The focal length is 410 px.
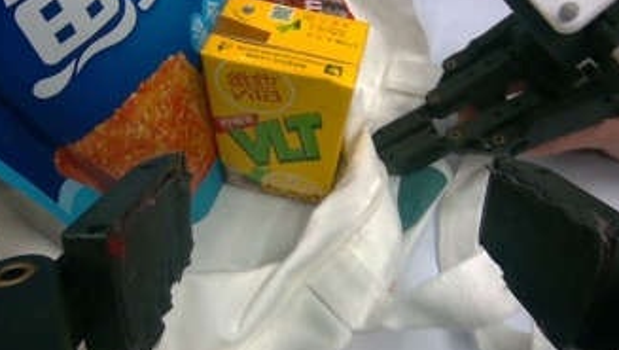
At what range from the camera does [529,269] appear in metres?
0.084

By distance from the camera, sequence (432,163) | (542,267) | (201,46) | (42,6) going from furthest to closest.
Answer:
(432,163), (201,46), (42,6), (542,267)

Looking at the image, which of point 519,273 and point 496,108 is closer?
point 519,273

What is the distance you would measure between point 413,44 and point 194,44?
0.518 ft

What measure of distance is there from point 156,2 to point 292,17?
0.055 meters

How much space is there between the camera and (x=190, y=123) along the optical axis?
189mm

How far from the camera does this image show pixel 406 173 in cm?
24.3

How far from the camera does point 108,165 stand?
15.8cm

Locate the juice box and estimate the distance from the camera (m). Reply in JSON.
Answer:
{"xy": [286, 118], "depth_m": 0.184}

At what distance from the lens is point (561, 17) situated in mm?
150

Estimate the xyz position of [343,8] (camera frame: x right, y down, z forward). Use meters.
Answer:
(0.019, -0.095, 0.233)

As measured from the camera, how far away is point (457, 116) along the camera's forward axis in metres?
0.246

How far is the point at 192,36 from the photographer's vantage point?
0.561 feet

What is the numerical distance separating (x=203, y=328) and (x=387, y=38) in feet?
0.719

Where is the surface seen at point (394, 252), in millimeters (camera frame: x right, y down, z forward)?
(39, 36, 192)

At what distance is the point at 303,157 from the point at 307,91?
0.151 ft

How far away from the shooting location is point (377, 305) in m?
0.169

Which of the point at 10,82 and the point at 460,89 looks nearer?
the point at 10,82
